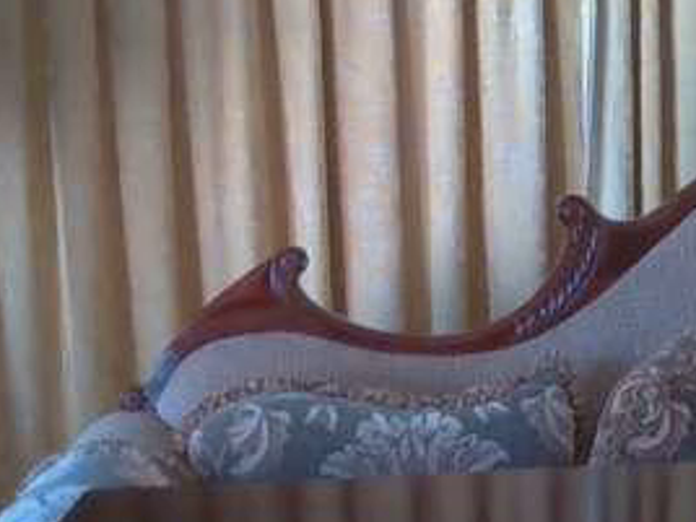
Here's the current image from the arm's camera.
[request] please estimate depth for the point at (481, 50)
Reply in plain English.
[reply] Looking through the camera, the point at (481, 50) is about 8 feet away.
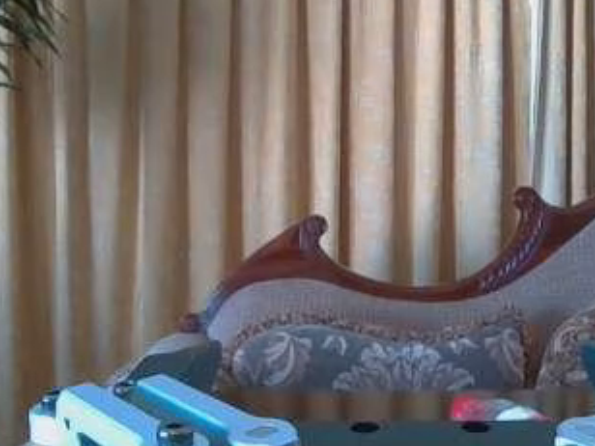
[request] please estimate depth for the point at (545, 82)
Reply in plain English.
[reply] Looking through the camera, the point at (545, 82) is about 8 feet away.
